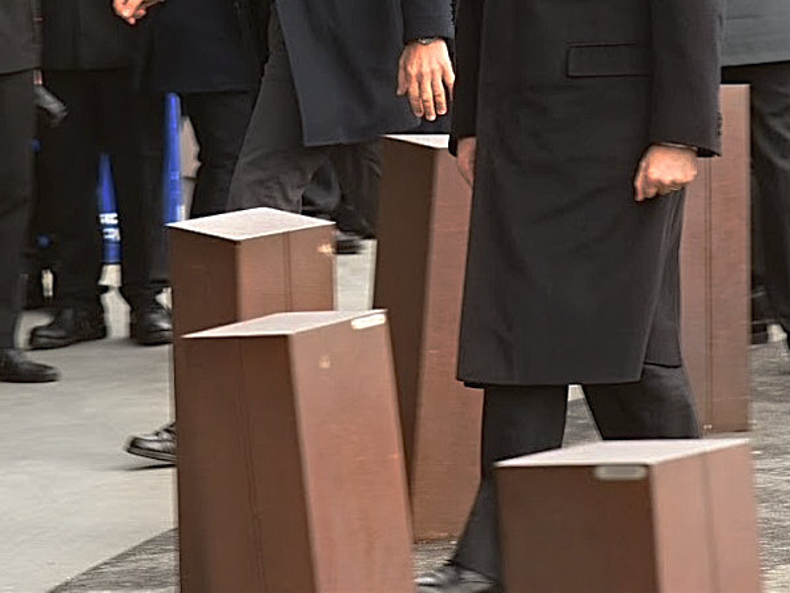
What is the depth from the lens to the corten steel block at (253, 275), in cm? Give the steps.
Edges: (170, 275), (336, 275)
Actual span across the view ≈ 32.6 cm
Span in pixels = 336 − 170 = 166 px
Focal length ≈ 4770 px
Distance = focal length × actual span ÷ span in pixels = 4770 × 32.6 ÷ 166 = 936.8 cm
